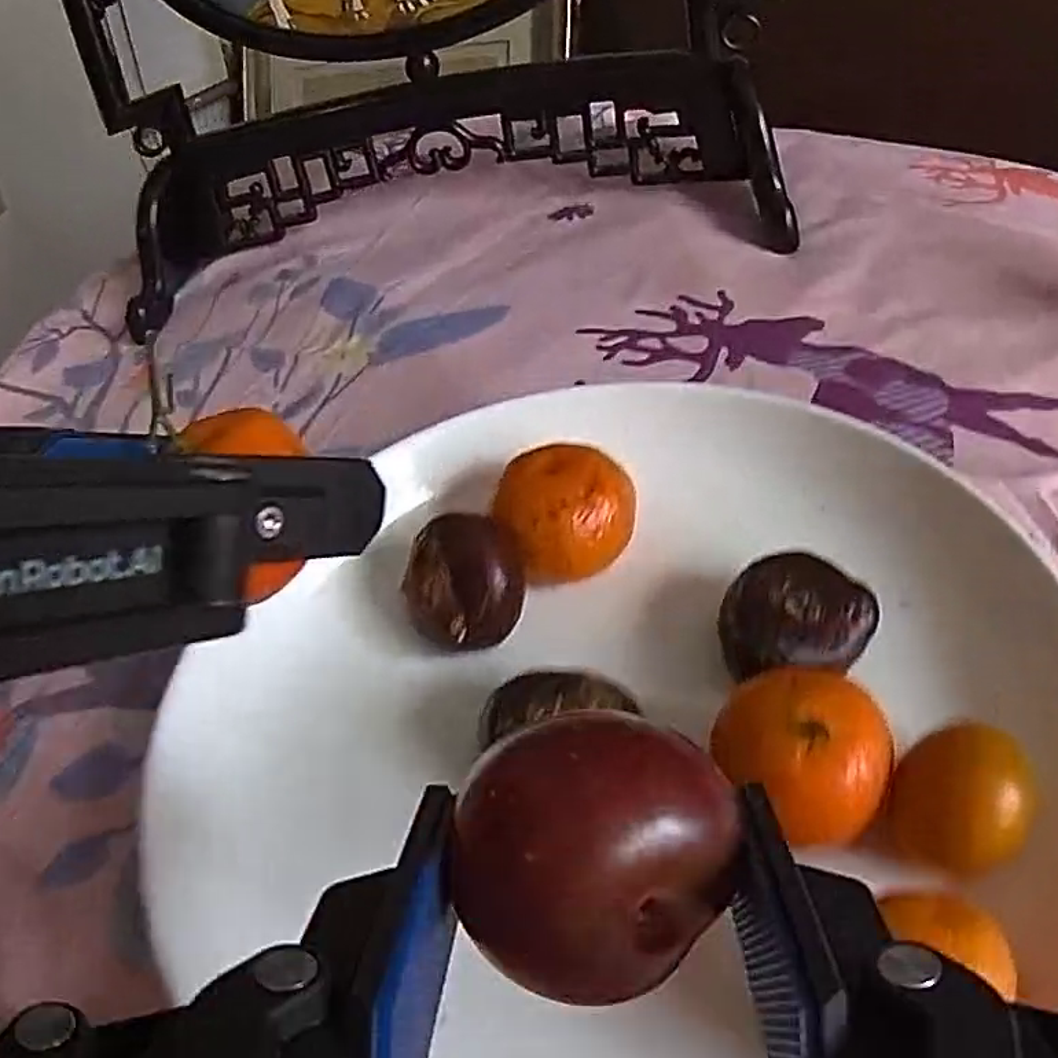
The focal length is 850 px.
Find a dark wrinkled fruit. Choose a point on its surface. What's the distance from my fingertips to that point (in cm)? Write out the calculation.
Where the fingertips would meet: at (609, 827), depth: about 12.9 cm
Dark wrinkled fruit: at (792, 606), depth: about 22.0 cm
Forward = object depth - fingertip depth = 22.0 - 12.9 = 9.1 cm
Right of the fingertips: about 4.9 cm
Down from the fingertips: about -3.3 cm
Total distance = sqrt(forward^2 + right^2 + down^2) = sqrt(9.1^2 + 4.9^2 + (-3.3)^2) = 10.8 cm
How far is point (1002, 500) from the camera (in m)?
0.263
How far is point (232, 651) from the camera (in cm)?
22.8
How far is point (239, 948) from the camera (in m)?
0.178
